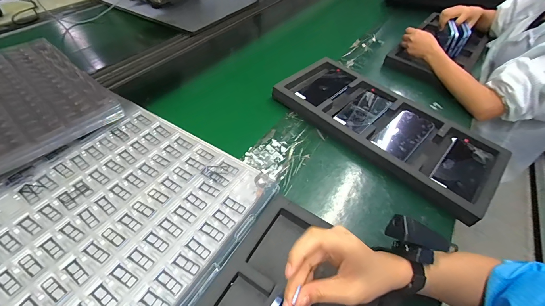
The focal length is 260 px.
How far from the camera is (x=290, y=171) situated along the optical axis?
0.51m

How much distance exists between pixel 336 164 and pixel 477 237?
3.640 ft

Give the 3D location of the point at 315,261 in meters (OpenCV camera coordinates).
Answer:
(0.043, 0.108, 0.261)

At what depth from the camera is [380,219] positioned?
1.513ft

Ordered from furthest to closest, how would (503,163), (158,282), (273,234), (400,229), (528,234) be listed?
(528,234) > (503,163) > (273,234) > (158,282) > (400,229)

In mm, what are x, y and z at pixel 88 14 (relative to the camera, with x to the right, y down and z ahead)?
(-712, -538, 1014)

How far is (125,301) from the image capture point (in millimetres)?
327

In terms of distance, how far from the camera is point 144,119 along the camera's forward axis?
0.55 m

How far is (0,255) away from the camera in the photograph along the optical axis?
35.7 centimetres

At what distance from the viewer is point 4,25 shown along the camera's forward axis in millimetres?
914

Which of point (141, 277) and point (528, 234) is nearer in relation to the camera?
point (141, 277)

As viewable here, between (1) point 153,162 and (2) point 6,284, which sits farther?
(1) point 153,162

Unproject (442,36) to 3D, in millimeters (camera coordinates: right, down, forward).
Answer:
(585, -401, 900)

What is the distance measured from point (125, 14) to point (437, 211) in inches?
47.62

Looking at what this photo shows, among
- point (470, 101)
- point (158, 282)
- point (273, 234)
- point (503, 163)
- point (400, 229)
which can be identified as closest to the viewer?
point (400, 229)

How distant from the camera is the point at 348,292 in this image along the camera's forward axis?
25.5 centimetres

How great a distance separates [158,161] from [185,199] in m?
0.10

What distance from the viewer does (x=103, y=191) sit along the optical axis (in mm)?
427

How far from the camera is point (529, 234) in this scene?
1261 millimetres

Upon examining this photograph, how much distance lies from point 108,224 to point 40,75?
407 mm

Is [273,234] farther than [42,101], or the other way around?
[42,101]

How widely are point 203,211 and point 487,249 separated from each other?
138.3 cm

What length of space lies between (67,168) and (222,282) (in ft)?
1.12
